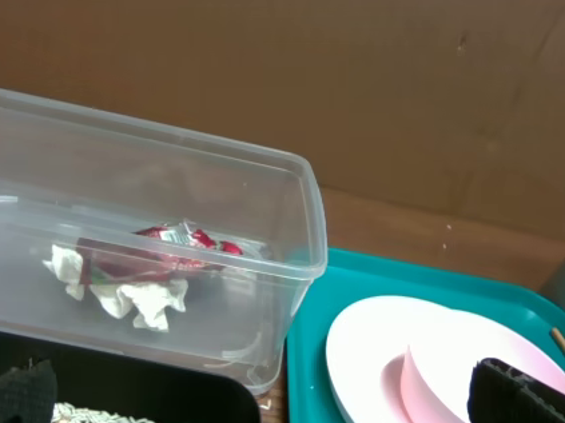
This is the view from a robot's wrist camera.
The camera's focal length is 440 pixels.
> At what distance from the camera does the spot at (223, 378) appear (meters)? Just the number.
0.241
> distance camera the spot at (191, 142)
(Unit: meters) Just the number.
0.393
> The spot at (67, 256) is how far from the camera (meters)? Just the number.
0.257
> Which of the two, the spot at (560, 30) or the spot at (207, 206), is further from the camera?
spot at (560, 30)
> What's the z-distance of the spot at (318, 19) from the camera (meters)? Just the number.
0.535
